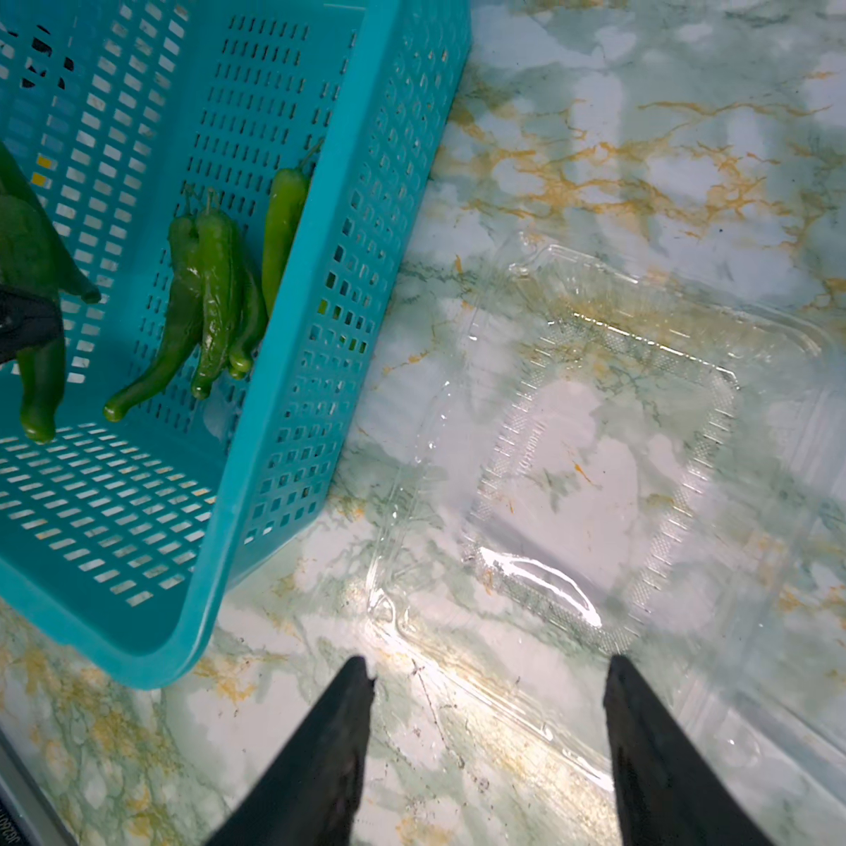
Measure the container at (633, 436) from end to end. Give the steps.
Actual span ~ 21.6 cm
Edges: (506, 720), (697, 285)
Span in pixels = sqrt((697 - 506)**2 + (720 - 285)**2) = 475 px
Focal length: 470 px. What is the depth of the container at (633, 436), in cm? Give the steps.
Depth = focal length * actual span / span in pixels = 470 * 21.6 / 475 = 21.4 cm
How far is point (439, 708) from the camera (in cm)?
24.3
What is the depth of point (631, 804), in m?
0.079
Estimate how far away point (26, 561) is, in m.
0.204
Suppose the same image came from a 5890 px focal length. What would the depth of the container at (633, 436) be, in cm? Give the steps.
Depth = focal length * actual span / span in pixels = 5890 * 21.6 / 475 = 267.8 cm
